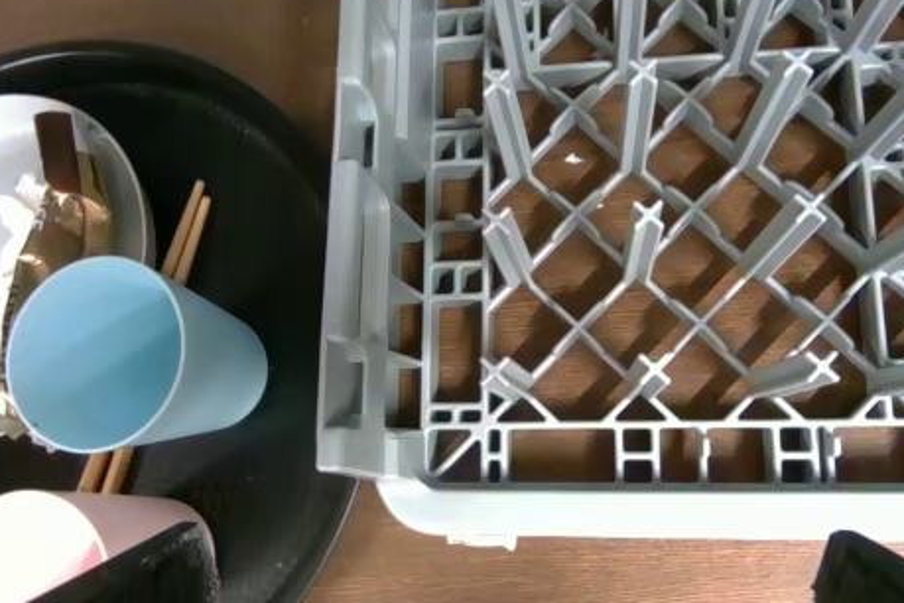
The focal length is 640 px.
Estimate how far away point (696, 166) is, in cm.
31.0
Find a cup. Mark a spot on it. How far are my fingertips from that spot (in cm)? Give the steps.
Where the fingertips would meet: at (511, 560), depth ~ 9.5 cm
Cup: at (134, 363), depth ~ 30.0 cm
Forward = object depth - fingertip depth = 30.0 - 9.5 = 20.5 cm
Right of the fingertips ~ -17.8 cm
Down from the fingertips ~ -1.7 cm
Distance = sqrt(forward**2 + right**2 + down**2) = sqrt(20.5**2 + (-17.8)**2 + (-1.7)**2) = 27.2 cm
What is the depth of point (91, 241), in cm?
32.7
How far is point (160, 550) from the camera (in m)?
0.082
